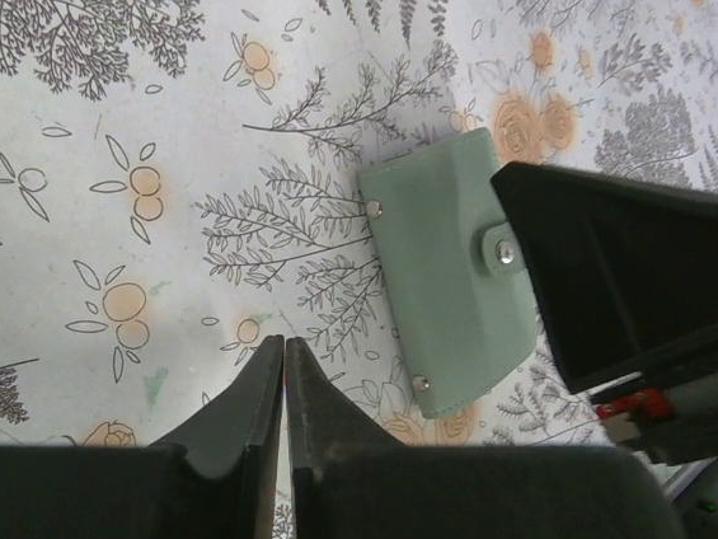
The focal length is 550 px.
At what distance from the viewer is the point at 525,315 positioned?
25.7 centimetres

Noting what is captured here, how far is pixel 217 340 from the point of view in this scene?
172 mm

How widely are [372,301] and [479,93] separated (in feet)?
0.392

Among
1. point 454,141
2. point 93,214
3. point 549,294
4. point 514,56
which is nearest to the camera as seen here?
point 93,214

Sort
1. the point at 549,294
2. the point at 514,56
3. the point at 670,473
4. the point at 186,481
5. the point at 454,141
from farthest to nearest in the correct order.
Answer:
1. the point at 670,473
2. the point at 514,56
3. the point at 454,141
4. the point at 549,294
5. the point at 186,481

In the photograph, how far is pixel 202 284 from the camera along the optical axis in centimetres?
16.9

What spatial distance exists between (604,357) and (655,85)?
11.82 inches

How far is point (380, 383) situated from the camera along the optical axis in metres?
0.219

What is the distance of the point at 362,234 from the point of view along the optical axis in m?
0.215

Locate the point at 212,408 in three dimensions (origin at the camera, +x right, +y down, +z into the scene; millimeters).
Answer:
(-25, 24, 92)

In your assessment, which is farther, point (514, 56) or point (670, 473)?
point (670, 473)

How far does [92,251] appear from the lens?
147mm

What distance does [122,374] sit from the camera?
5.95 inches

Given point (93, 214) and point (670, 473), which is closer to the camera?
point (93, 214)

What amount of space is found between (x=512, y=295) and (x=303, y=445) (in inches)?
7.47

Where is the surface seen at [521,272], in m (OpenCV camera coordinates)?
(0.072, 0.002, 0.256)

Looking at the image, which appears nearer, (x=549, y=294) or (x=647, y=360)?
(x=647, y=360)

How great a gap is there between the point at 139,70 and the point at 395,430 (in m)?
0.163

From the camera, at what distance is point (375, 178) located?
0.205 m

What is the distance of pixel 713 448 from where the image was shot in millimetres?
140

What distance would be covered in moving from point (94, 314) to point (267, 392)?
74 mm

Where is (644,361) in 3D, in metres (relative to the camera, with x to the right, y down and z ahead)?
(0.076, 0.025, 0.156)
